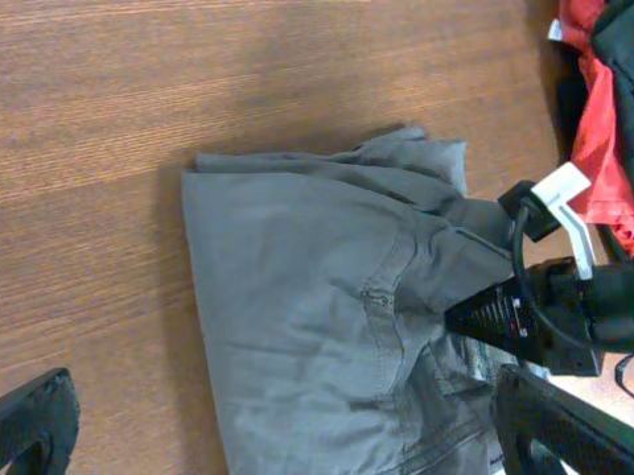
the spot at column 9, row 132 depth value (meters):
0.275
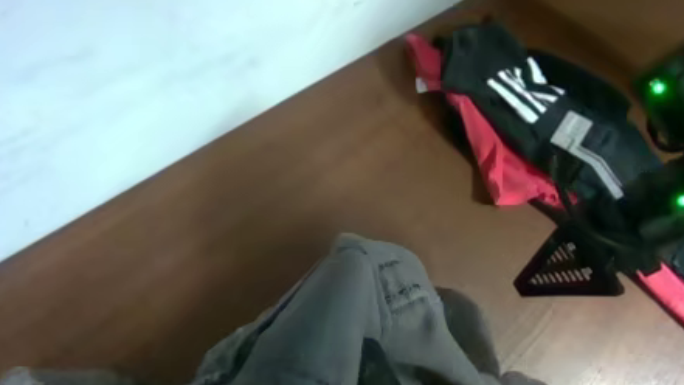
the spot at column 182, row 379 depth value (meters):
0.456
